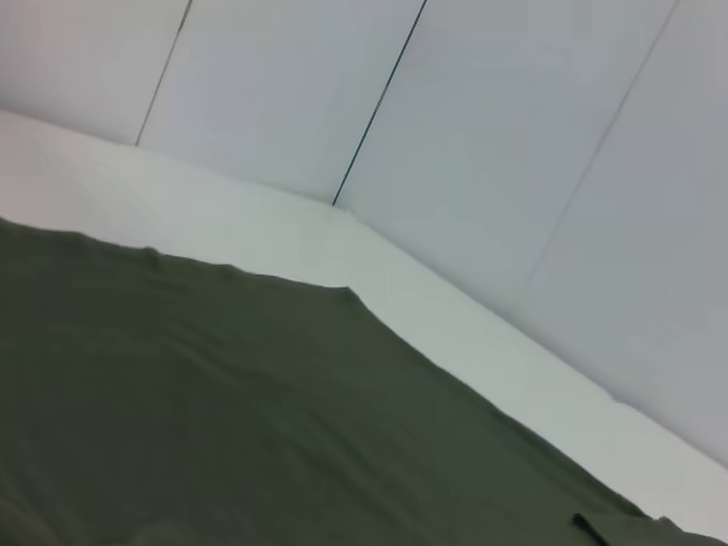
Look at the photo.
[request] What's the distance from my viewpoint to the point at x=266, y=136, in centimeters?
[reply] 125.2 cm
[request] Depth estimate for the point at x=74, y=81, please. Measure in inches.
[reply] 40.7 in
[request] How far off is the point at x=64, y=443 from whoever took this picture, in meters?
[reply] 0.413 m
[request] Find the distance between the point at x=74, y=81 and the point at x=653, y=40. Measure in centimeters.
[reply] 71.0 cm
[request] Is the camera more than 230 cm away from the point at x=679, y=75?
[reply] no
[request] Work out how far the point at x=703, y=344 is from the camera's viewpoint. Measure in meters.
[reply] 1.006 m
